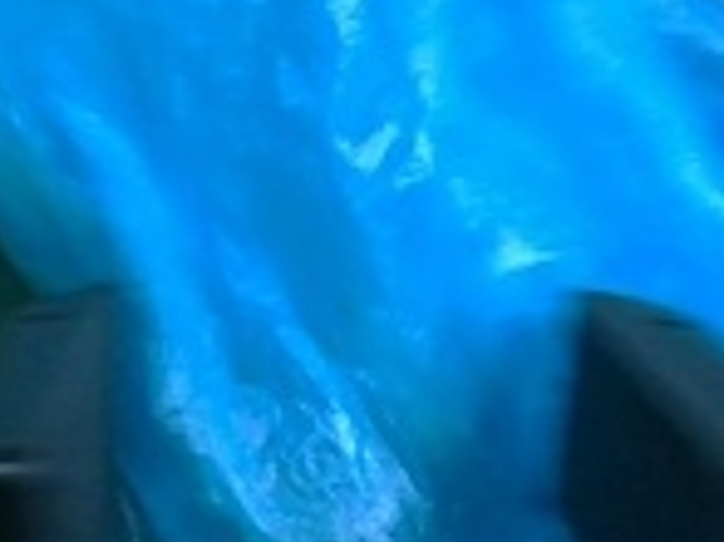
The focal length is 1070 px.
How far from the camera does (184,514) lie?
0.326 ft

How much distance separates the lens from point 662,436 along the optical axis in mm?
84

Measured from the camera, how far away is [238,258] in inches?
4.57

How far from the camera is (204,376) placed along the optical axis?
104 millimetres

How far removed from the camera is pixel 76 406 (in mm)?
79

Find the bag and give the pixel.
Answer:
[362, 120]

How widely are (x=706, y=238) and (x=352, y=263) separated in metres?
0.039

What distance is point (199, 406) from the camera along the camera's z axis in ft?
0.334

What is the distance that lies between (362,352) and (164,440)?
22 millimetres

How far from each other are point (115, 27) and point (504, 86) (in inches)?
1.90

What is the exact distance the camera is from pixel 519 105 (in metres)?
0.131

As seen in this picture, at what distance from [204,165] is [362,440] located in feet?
0.128

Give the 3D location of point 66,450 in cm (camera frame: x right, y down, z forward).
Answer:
(-2.1, 1.3, 7.4)

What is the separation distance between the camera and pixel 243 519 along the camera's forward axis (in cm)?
9.8

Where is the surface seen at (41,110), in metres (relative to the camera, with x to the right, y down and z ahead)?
(-0.039, -0.019, 0.126)
